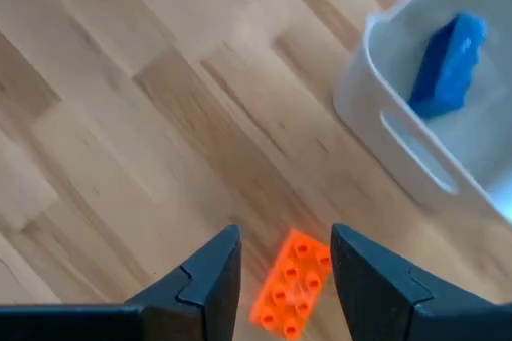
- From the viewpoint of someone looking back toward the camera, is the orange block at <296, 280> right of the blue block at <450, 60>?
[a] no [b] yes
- b
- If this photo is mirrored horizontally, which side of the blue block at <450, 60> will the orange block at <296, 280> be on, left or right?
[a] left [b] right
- b
